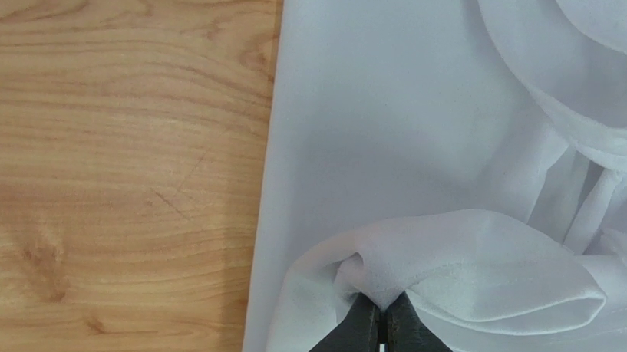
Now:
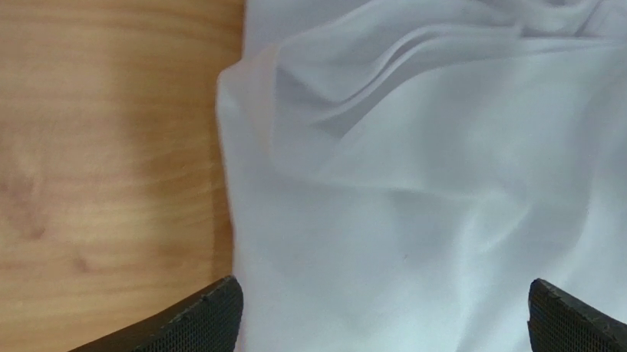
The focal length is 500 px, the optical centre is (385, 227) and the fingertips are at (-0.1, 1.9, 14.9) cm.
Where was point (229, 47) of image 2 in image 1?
[252, 134]
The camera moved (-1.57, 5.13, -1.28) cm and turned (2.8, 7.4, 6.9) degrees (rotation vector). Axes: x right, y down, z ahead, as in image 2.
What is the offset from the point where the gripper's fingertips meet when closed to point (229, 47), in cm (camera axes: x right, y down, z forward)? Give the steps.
Match in image 1: (252, 134)
Lens distortion: small
Corrected for the turn = (252, 134) rotated by (-2.8, -7.4, -6.9) degrees = (172, 177)
Parallax in y = 177 - 47 = 130 px
Pixels from centre = 177 - 227 = -50 px
Depth = (focal length * move down - pixels from centre * move ahead) / parallax = (500 * 5.13 - (-50) * (-1.28)) / 130 = (2565 - 64) / 130 = 2501 / 130 = 19.2 cm
Right of the camera = (x - centre x) * depth / focal length = (229 - 385) * 19.2 / 500 = -6.0 cm
Down from the camera = (y - centre y) * depth / focal length = (47 - 227) * 19.2 / 500 = -6.9 cm
From the fingertips = (right, down, depth) - fingertips = (-6.0, -6.9, 19.2) - (-0.1, 1.9, 14.9) = (-5.9, -8.8, 4.3) cm
Would closing now pinch that exact spot? no
